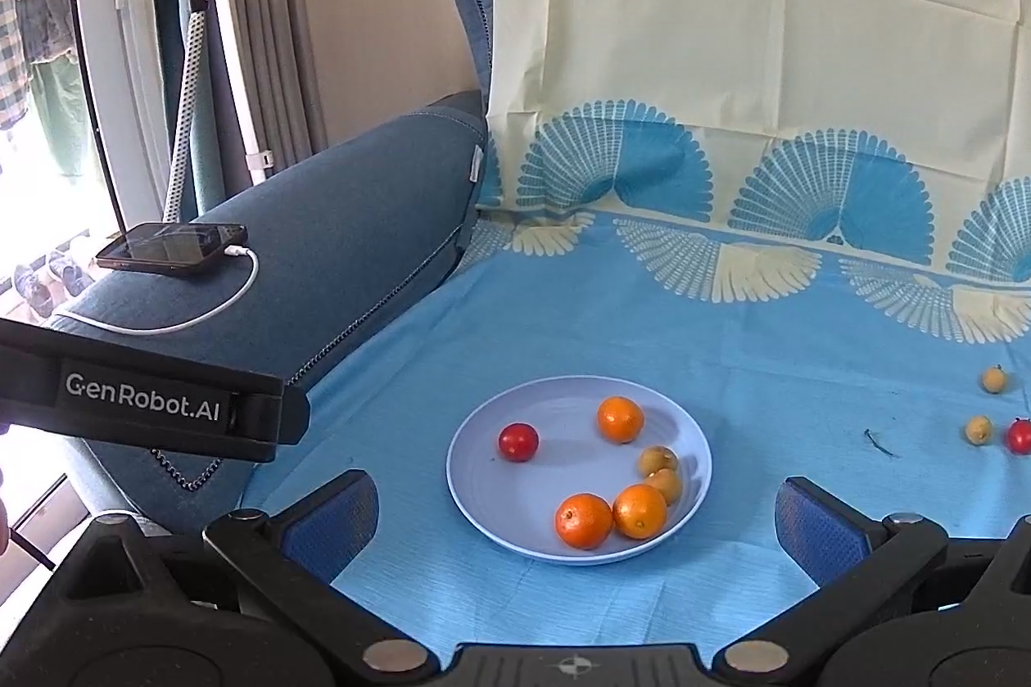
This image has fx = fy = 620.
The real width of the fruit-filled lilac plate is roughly 19.3 cm.
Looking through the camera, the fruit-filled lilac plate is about 44.3 cm away.
